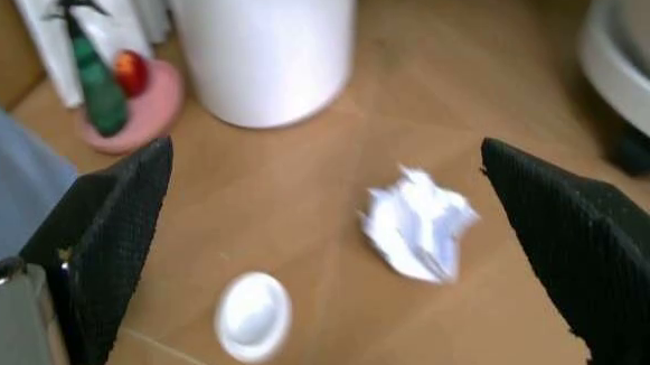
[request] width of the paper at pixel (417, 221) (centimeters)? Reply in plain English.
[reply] 12.4cm
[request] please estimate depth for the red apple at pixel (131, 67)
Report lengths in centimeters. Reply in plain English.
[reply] Estimated at 76.2cm.
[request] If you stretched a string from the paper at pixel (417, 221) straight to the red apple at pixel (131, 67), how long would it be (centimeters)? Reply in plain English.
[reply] roughly 60.6cm
